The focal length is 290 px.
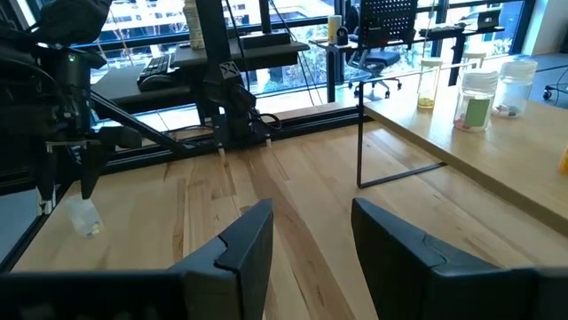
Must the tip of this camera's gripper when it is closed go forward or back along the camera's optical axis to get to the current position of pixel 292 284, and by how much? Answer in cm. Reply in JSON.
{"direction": "forward", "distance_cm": 22.2}

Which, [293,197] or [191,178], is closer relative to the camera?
[293,197]

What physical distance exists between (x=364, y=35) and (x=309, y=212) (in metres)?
2.06

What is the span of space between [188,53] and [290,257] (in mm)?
852

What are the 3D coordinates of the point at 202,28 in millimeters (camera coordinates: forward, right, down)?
(556, -169, -253)

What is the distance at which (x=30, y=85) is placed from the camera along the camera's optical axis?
1.129 feet

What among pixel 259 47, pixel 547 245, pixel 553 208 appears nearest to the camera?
pixel 553 208

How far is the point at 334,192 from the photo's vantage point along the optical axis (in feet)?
1.58

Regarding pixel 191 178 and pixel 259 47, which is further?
pixel 259 47

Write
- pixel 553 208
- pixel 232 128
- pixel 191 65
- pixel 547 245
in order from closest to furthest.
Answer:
pixel 553 208 → pixel 547 245 → pixel 232 128 → pixel 191 65

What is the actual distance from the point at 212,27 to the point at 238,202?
0.34 m

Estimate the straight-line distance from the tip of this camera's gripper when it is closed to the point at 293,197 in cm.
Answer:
37.1

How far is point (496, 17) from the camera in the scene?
2.44m

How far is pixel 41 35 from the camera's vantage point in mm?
348

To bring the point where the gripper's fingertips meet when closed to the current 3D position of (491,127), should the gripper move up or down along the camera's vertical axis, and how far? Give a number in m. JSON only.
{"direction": "up", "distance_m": 0.055}

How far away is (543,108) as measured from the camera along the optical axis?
0.36 meters

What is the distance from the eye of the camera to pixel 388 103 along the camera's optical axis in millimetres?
413

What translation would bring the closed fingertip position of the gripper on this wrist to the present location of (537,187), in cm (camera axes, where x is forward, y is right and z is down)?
(11.2, 18.2, 0.3)

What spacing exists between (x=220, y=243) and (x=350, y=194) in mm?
423

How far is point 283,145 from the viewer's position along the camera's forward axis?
0.65 meters

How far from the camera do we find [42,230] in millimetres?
450

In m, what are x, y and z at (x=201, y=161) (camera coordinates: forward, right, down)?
(0.617, -0.190, 0.004)

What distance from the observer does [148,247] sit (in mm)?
400

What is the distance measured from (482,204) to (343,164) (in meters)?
0.23

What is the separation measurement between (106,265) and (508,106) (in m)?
0.54

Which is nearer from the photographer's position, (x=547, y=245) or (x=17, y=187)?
(x=547, y=245)

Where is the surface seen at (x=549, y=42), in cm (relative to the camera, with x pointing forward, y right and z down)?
(397.3, 362.5, -163.2)
